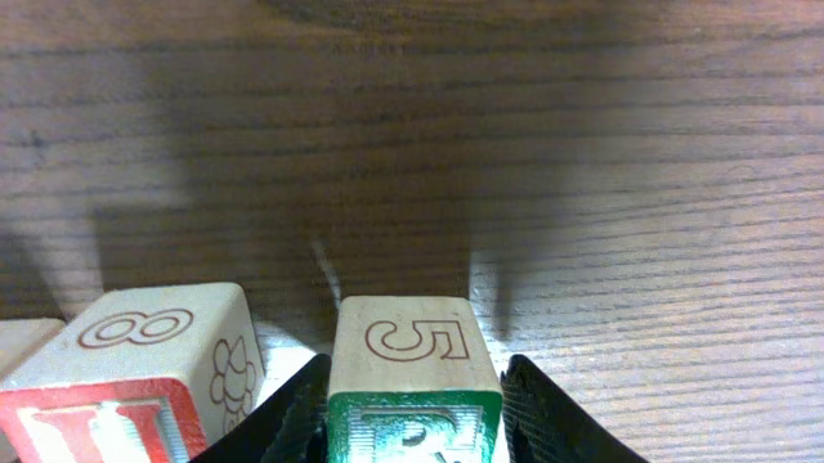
Give me the fingertip distance to the small wooden cube near 416,398. (Unit: millimetres)

25mm

